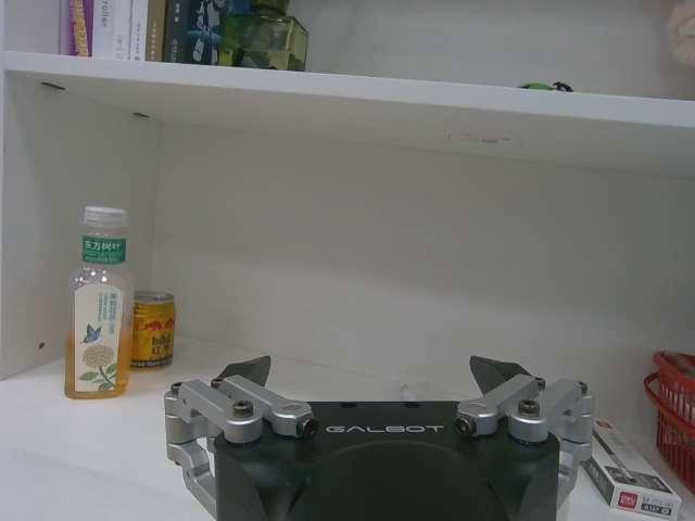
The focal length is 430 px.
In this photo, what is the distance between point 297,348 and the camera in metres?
0.640

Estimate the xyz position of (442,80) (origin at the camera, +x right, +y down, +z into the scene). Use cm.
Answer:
(12.3, -24.1, 55.3)

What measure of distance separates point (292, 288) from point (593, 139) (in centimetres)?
41.9

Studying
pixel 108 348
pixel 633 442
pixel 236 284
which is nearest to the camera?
pixel 108 348

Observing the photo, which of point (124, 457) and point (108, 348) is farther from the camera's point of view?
point (108, 348)

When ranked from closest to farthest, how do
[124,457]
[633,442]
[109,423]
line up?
[124,457] < [109,423] < [633,442]

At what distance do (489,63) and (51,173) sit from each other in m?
0.540

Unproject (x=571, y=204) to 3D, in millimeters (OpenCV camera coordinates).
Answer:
(282, -77, 534)

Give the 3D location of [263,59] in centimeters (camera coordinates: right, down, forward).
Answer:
(-9.4, -23.0, 47.2)

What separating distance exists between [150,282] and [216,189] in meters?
0.190

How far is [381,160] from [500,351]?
0.304 meters

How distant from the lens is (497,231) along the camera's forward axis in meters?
0.557

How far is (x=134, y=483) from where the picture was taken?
33.6 cm

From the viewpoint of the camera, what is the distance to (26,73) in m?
0.421

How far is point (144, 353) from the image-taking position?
52.5 centimetres

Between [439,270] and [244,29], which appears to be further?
[439,270]

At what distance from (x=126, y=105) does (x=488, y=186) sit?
471 mm

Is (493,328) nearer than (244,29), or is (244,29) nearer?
(244,29)

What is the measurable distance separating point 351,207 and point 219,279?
232 mm

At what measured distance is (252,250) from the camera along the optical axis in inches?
25.10

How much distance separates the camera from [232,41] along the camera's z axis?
0.478 meters

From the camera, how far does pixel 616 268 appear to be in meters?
0.531

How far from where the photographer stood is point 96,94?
484 millimetres
